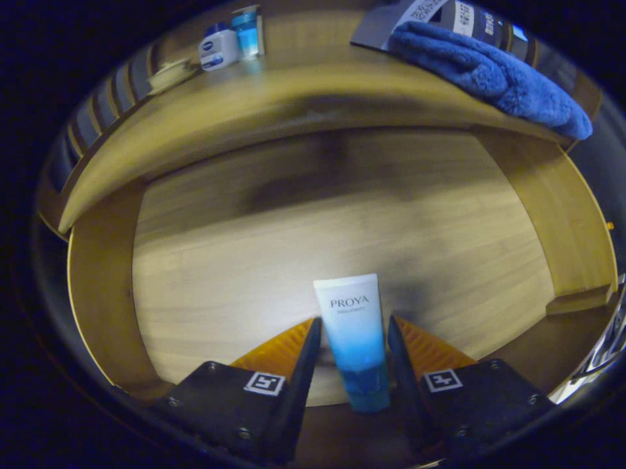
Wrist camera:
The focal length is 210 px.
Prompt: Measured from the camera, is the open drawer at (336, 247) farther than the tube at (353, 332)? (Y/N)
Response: Y

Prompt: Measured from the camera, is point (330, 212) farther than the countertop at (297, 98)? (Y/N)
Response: Y

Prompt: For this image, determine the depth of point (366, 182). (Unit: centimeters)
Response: 20.0 cm

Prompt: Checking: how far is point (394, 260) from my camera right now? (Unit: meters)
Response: 0.167 m

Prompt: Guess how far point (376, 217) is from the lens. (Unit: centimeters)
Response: 18.4 cm

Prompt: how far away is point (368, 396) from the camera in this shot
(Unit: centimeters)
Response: 10.9 cm

